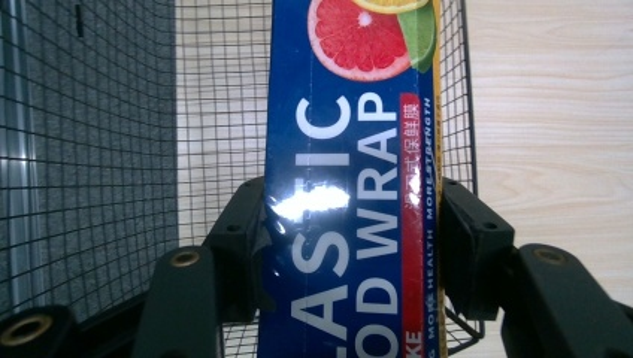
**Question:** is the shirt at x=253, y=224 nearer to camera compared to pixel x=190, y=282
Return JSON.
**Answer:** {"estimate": null}

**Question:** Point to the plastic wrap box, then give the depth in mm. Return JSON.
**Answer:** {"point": [351, 185], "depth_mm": 83}

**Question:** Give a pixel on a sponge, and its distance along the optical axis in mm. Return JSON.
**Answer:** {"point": null, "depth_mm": null}

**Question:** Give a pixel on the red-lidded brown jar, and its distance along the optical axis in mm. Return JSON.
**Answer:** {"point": null, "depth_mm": null}

